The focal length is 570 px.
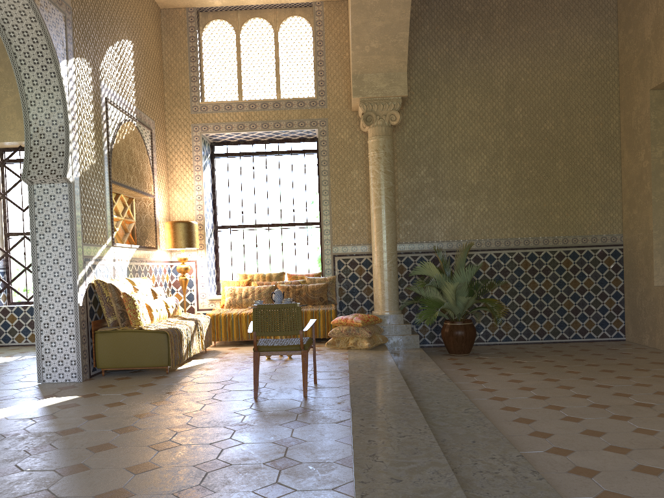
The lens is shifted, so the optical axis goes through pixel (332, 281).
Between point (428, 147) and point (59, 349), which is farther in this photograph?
point (428, 147)

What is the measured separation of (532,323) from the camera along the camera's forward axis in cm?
1376

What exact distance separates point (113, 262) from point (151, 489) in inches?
267

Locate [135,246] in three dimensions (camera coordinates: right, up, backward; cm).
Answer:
(-393, 70, -1149)

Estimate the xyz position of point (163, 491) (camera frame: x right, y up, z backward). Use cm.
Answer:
(-128, -159, -436)

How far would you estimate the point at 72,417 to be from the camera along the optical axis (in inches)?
264

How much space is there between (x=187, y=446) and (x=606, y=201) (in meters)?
11.9

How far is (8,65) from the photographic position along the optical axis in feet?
45.5

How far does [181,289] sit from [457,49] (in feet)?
28.7

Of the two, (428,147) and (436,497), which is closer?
(436,497)

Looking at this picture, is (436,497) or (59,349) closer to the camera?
(436,497)

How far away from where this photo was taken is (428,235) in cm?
1375

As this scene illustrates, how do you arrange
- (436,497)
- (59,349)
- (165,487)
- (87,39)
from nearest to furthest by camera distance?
(436,497) < (165,487) < (59,349) < (87,39)

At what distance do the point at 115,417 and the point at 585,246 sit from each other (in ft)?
37.2

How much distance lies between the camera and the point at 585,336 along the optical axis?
13.7 metres

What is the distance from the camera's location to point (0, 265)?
47.4 ft

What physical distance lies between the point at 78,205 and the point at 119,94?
3010mm

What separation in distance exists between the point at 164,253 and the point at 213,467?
30.4 feet

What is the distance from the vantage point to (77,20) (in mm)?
9295

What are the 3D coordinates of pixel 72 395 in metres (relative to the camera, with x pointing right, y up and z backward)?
(-3.60, -1.59, -7.97)

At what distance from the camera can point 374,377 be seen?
27.8ft

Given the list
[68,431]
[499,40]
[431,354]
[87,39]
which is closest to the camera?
[68,431]

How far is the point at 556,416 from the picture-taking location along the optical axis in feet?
24.1
